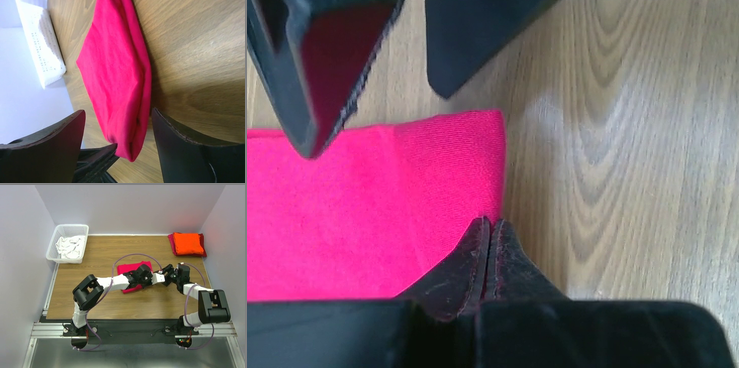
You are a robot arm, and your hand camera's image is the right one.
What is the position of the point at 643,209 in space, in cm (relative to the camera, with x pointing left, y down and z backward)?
(-7.4, 1.2, -19.2)

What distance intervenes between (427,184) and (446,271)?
3.33 inches

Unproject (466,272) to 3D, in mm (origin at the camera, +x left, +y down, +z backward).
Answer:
(6, 21, -93)

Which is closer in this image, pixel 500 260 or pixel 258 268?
pixel 500 260

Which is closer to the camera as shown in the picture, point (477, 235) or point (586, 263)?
point (477, 235)

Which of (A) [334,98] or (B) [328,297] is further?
(B) [328,297]

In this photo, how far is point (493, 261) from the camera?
0.10 m

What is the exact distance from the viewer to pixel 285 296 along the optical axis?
238 millimetres

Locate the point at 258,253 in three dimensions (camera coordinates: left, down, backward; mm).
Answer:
(141, 42, -242)

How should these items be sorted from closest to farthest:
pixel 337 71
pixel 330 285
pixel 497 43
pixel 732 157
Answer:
pixel 337 71 < pixel 497 43 < pixel 732 157 < pixel 330 285

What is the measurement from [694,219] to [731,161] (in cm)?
3.2

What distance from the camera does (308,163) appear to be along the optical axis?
8.96 inches

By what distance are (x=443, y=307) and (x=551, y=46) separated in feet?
0.55

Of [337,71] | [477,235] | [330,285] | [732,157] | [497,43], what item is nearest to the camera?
[337,71]

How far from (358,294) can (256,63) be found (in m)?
0.14

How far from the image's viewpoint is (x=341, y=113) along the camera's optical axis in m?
0.11

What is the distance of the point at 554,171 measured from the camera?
204 millimetres

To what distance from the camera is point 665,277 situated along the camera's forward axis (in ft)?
0.62

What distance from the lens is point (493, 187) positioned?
0.489 ft

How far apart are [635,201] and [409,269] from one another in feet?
0.40

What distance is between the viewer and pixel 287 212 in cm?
23.4

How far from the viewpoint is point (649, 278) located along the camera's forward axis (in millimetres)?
191

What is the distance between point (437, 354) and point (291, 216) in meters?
0.22
